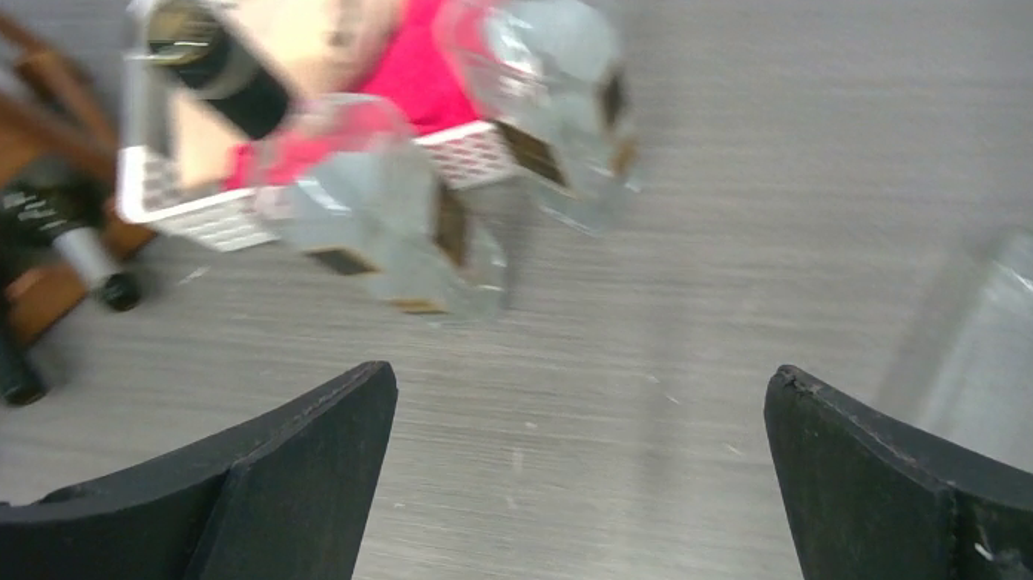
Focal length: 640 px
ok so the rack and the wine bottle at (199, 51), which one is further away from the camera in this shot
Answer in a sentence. The rack, it's more distant.
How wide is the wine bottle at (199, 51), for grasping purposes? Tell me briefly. About 2.5cm.
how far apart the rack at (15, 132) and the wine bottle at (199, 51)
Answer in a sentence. It comes to 31.5cm.
